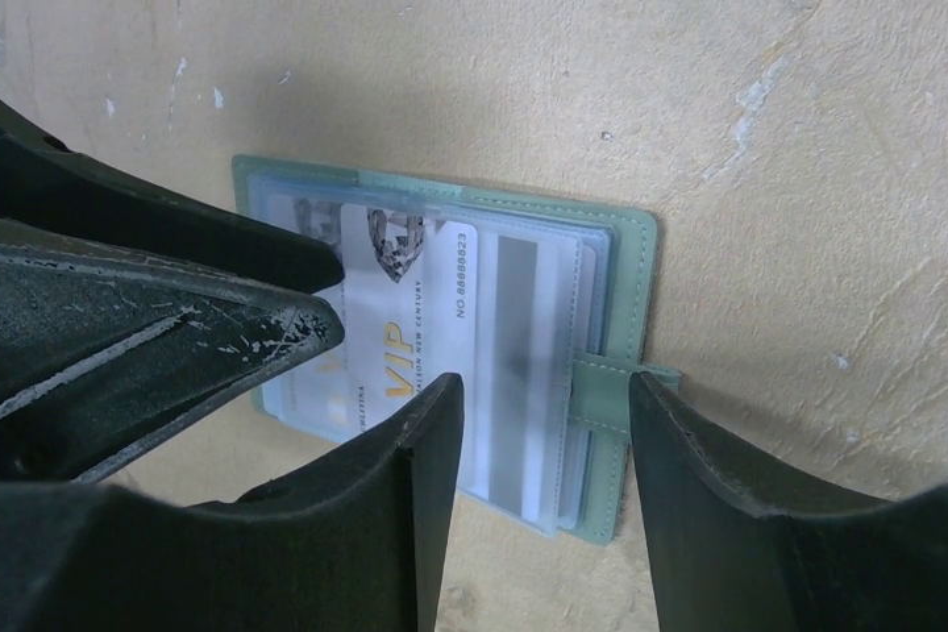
**Question:** Tell me which way, left or right, the TCP should go for the card holder @ 605,368.
**Answer:** Easy: right.

**Question:** Tell me which way, left or right, the TCP should go for the whitish credit card @ 407,256.
**Answer:** Easy: left.

**Question:** From the fingertips, how far forward (along the gripper axis) is the whitish credit card @ 407,256? No need to be exact.
**Answer:** Close to 46 millimetres.

**Question:** The card holder @ 605,368 — depth? No need to be exact.
**Answer:** Close to 162 millimetres.

